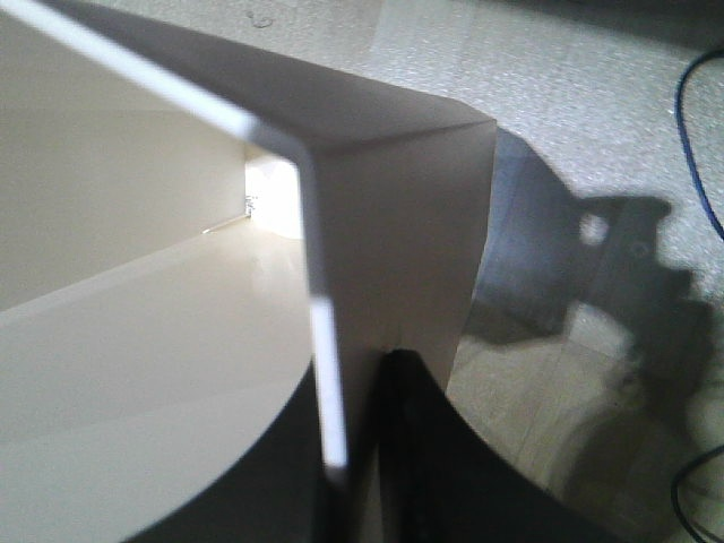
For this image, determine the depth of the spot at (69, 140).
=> 0.369 metres.
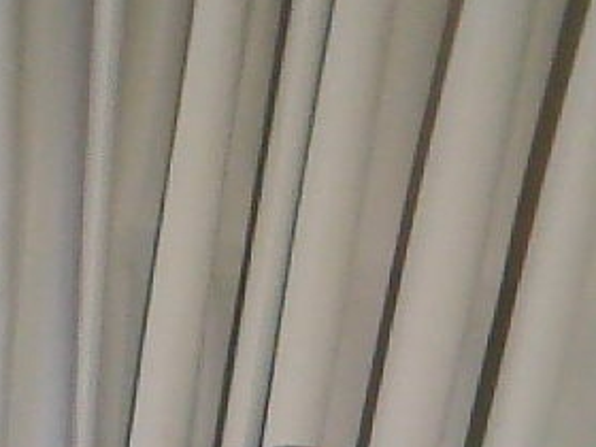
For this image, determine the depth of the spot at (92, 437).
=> 1.057 metres.
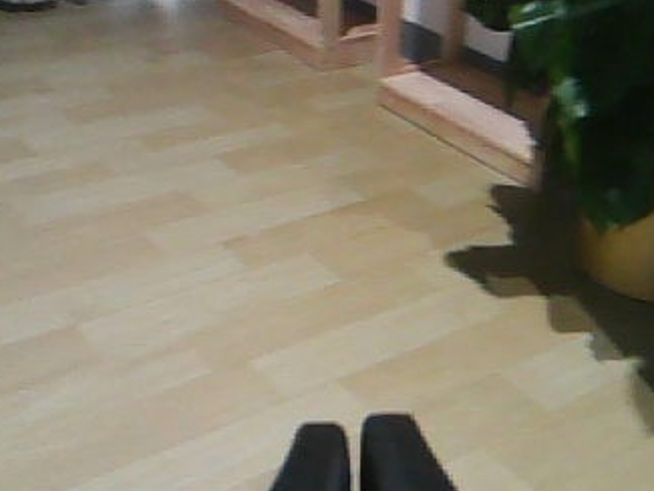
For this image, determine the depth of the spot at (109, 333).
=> 1.723 metres.
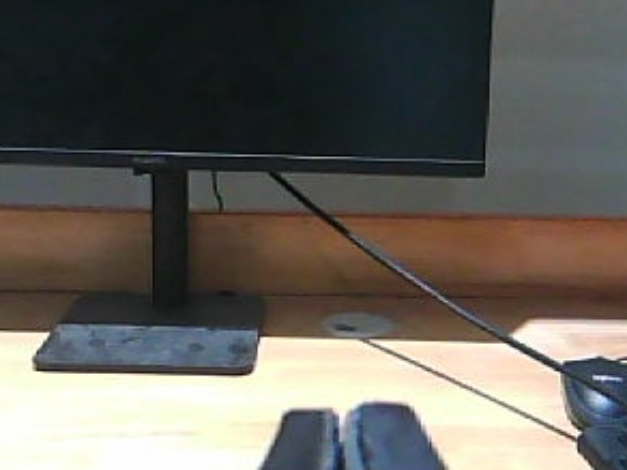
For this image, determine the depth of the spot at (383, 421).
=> 0.112 metres.
